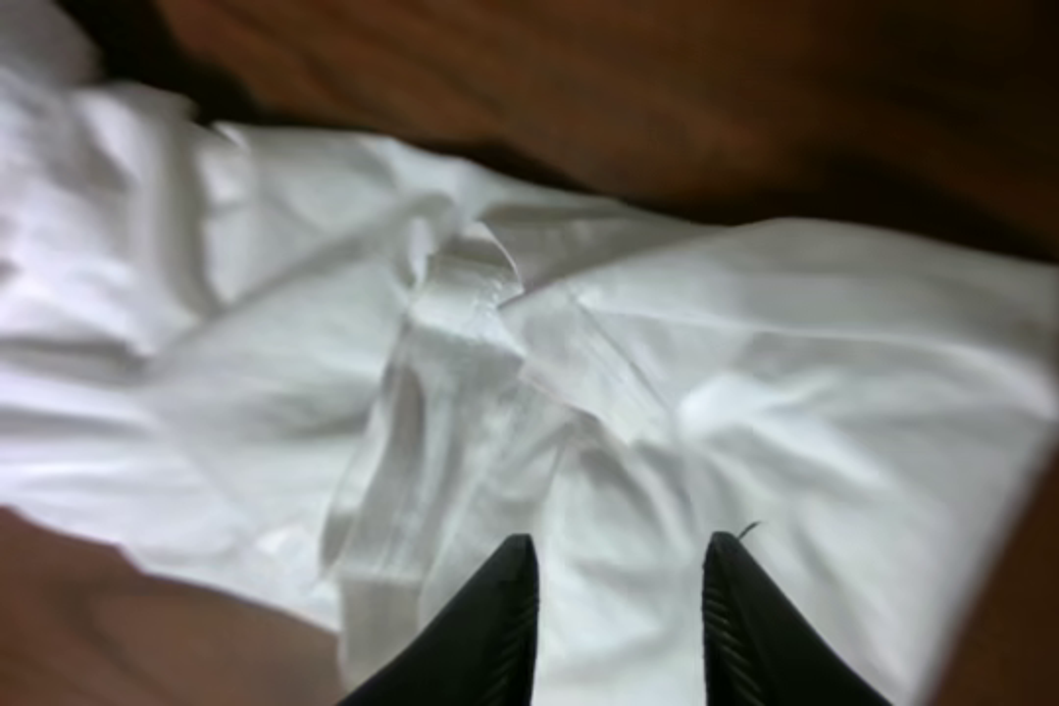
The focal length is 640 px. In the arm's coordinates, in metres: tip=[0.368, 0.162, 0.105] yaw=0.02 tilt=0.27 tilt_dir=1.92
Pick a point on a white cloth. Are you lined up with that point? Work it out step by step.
White cloth: at (648, 381)
Going straight down, the gripper lands at: (654, 401)
Offset right in the image: about -0.002 m
Offset up in the image: about 0.007 m
Image right, in the arm's axes = (cos(yaw), sin(yaw)) = (cos(0.02), sin(0.02)) = (1.000, 0.020)
Image up, in the arm's axes = (-sin(yaw), cos(yaw)) = (-0.020, 1.000)
Move = offset right * image right + offset up * image up = -0.002 * (1.000, 0.020) + 0.007 * (-0.020, 1.000) = (-0.002, 0.007) m
Target = tip + move = (0.368, 0.162) + (-0.002, 0.007) = (0.366, 0.169) m
Distance to move = sqrt((-0.002)^2 + 0.007^2) = 0.007 m
Lined up (within 0.02 m)? 0.007 < 0.02, so yes
